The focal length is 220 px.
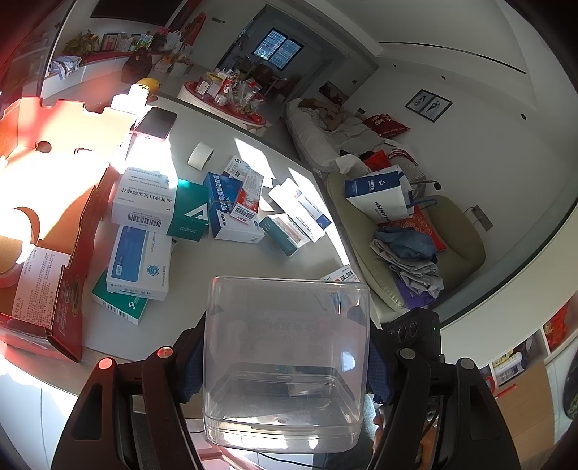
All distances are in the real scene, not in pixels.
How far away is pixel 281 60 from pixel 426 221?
5.183 metres

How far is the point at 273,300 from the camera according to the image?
0.090 meters

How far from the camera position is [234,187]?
358 mm

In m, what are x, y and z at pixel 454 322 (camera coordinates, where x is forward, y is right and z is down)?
(0.744, 0.756, 0.327)

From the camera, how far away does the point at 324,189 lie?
0.735 metres

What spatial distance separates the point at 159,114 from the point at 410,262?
97.3 cm

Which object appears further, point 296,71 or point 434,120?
point 296,71

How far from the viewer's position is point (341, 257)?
501mm

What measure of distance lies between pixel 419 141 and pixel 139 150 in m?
2.706

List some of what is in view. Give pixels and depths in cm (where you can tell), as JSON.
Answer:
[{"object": "tape roll", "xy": [201, 156], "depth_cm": 33.6}, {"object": "open red carton", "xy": [54, 217]}, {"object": "clear plastic container", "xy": [285, 347]}, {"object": "phone", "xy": [155, 123], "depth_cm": 35.3}]

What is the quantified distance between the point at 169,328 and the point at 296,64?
19.183 ft

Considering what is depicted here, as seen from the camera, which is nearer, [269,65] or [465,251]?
[465,251]

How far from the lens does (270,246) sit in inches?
14.45

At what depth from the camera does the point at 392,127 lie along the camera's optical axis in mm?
2238

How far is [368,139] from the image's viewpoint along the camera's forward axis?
2354mm

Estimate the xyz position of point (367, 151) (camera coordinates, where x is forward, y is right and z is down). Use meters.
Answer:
(2.060, 0.856, -1.033)

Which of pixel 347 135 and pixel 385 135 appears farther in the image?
pixel 347 135

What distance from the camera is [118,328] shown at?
152mm
